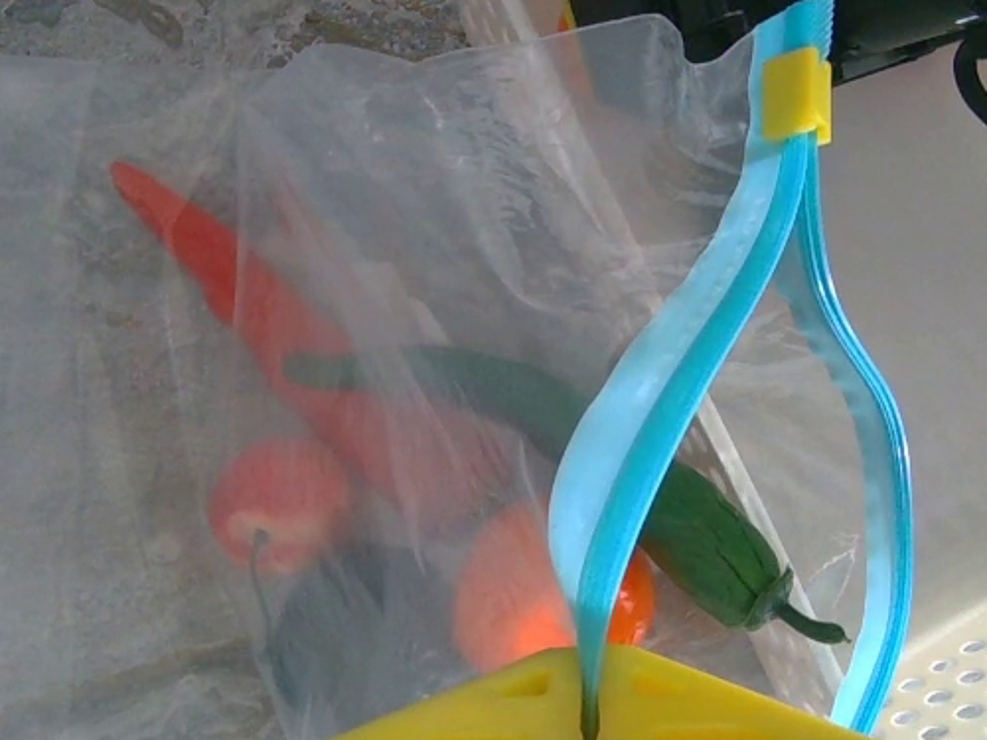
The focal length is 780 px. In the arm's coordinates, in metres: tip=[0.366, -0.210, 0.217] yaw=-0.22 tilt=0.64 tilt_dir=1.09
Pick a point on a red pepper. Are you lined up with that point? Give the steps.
Red pepper: at (210, 267)
Spot straight below the gripper: (486, 582)
Offset right in the image ≈ -0.103 m
Offset up in the image ≈ 0.113 m
Image right, in the arm's axes = (cos(yaw), sin(yaw)) = (cos(-0.22), sin(-0.22)) = (0.976, -0.218)
Image up, in the arm's axes = (-sin(yaw), cos(yaw)) = (0.218, 0.976)
Move = offset right × image right + offset up × image up = -0.103 × (0.976, -0.218) + 0.113 × (0.218, 0.976) = (-0.076, 0.133) m
New position = tip + move = (0.366, -0.210) + (-0.076, 0.133) = (0.290, -0.077) m
Distance to move = √((-0.076)² + 0.133²) = 0.153 m
Lined up (within 0.02 m)? 0.153 ≥ 0.02, so no
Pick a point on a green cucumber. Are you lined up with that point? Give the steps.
Green cucumber: at (707, 545)
Spot straight below the gripper: (486, 582)
Offset right in the image ≈ 0.055 m
Offset up in the image ≈ 0.014 m
Image right, in the arm's axes = (cos(yaw), sin(yaw)) = (cos(-0.22), sin(-0.22)) = (0.976, -0.218)
Image up, in the arm's axes = (-sin(yaw), cos(yaw)) = (0.218, 0.976)
Move = offset right × image right + offset up × image up = 0.055 × (0.976, -0.218) + 0.014 × (0.218, 0.976) = (0.057, 0.002) m
New position = tip + move = (0.366, -0.210) + (0.057, 0.002) = (0.423, -0.208) m
Distance to move = √(0.057² + 0.002²) = 0.057 m
Lined up (within 0.02 m)? 0.057 ≥ 0.02, so no
